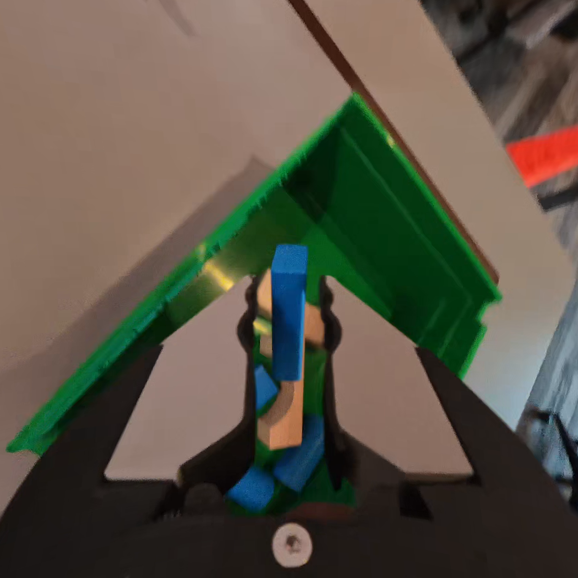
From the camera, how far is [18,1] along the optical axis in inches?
9.73

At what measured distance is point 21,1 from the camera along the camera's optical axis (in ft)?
0.81

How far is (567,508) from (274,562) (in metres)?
0.05

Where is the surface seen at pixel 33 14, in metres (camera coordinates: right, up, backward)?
(-0.176, 0.187, -0.250)

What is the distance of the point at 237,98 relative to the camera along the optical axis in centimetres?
31.5

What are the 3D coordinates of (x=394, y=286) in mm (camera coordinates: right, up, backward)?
(113, 1, -364)

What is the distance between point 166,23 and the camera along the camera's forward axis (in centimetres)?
29.3

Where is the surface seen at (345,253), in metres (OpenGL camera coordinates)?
(0.057, 0.033, -0.349)

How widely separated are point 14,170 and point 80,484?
25.4cm

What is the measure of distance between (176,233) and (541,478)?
269 millimetres

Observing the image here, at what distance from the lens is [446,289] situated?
32.3 centimetres

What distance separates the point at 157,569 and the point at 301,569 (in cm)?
2.0

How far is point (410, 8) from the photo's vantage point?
0.43 m

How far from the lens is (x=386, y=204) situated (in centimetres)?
29.3

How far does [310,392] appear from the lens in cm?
31.6

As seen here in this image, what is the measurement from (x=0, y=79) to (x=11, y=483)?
0.27 m

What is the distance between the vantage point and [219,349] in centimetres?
9.2
